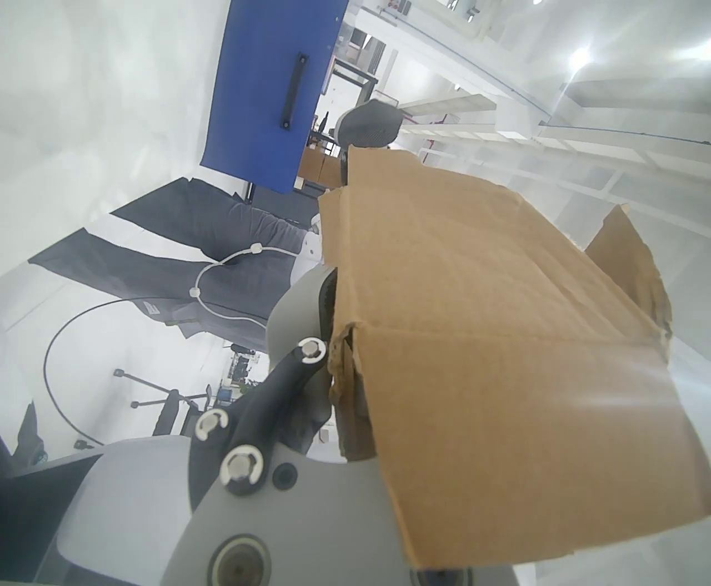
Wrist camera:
distance camera to pixel <116, 23>: 19 centimetres
foreground pick, pixel <294, 362> vs pixel <151, 380>: pixel <294, 362>
pixel <124, 102> observed depth: 24 centimetres
Euclidean distance pixel <229, 363> to pixel <294, 362>: 521 centimetres
